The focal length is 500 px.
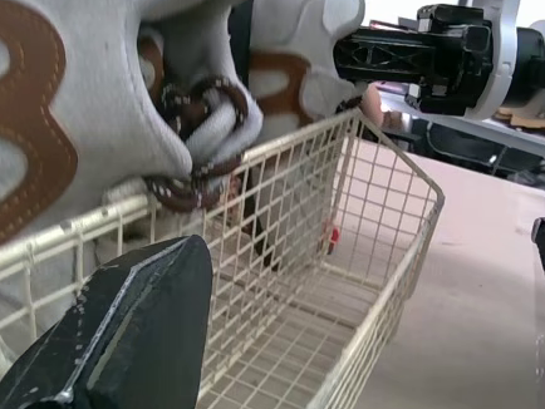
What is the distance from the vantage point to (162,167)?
0.137m

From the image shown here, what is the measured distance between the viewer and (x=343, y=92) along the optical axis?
0.894ft

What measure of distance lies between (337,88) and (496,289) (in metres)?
0.218

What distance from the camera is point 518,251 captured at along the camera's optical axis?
0.448 m

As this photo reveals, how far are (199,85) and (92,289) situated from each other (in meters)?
0.095

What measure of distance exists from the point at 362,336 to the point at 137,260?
0.110m

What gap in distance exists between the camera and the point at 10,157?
135 mm

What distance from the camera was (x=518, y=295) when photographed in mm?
365

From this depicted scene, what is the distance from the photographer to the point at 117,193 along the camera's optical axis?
5.53 inches

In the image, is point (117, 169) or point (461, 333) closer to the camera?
point (117, 169)

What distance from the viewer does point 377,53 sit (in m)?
0.263

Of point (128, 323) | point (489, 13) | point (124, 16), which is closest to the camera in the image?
point (128, 323)

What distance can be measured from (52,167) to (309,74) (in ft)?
0.543

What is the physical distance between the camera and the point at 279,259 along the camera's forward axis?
13.23 inches

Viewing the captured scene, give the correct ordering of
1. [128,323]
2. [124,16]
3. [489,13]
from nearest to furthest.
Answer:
[128,323]
[124,16]
[489,13]

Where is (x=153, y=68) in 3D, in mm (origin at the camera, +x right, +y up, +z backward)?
(-34, 39, -149)

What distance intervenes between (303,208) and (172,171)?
19.0 cm

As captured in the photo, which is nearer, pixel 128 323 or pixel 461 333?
pixel 128 323

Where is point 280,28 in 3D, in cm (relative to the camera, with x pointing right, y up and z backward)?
(0.5, 9.2, -26.3)

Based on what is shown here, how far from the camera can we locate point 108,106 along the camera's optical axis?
0.127 meters

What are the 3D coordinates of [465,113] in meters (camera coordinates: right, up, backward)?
(0.108, 0.051, -0.272)

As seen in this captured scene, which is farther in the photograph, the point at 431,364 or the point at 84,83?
the point at 431,364

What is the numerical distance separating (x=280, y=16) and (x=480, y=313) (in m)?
0.244
